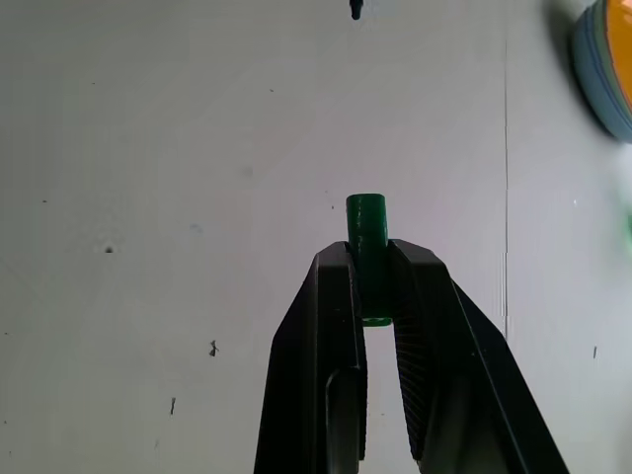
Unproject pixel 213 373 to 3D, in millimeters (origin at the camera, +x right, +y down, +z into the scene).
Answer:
(-41, 57, 162)

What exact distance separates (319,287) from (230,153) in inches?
5.22

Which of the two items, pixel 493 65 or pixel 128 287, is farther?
pixel 493 65

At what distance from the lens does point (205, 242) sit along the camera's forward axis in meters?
0.174

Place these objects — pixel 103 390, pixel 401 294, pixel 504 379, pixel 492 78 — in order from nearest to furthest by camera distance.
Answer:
pixel 504 379, pixel 401 294, pixel 103 390, pixel 492 78

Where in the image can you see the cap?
[367,238]

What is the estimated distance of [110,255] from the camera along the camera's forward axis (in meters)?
0.151

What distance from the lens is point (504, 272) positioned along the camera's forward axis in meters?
0.282

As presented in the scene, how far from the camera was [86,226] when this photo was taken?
149 mm

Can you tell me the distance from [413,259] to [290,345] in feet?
0.102

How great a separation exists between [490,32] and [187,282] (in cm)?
36.2

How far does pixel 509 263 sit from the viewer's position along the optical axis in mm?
288

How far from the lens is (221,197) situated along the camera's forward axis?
18.2 centimetres

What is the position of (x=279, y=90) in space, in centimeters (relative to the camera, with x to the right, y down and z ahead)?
(-1.7, -8.0, 21.2)

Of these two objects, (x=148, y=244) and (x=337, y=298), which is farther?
(x=148, y=244)

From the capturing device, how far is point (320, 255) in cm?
9.0

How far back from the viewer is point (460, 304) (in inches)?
2.69

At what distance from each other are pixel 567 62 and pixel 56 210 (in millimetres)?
519
